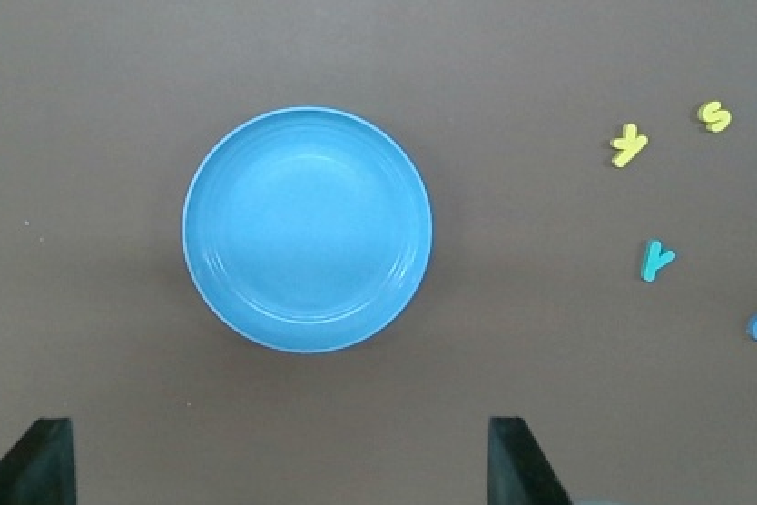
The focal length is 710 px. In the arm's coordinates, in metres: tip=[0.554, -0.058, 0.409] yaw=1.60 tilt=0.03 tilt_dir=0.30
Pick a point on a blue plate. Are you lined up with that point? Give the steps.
Blue plate: at (307, 206)
Going straight down, the gripper lands at: (310, 185)
Offset right in the picture ≈ -0.002 m
Offset up in the picture ≈ -0.017 m
Picture right, in the arm's axes = (cos(yaw), sin(yaw)) = (cos(1.60), sin(1.60)) = (-0.029, 1.000)
Picture up, in the arm's axes = (-sin(yaw), cos(yaw)) = (-1.000, -0.029)
Move = offset right * picture right + offset up * picture up = -0.002 * (-0.029, 1.000) + (-0.017) * (-1.000, -0.029) = (0.017, -0.002) m
Goal = tip + move = (0.554, -0.058) + (0.017, -0.002) = (0.571, -0.060) m
Length of the move = sqrt(0.017^2 + (-0.002)^2) = 0.017 m
Lined up (within 0.02 m)? 0.017 < 0.02, so yes
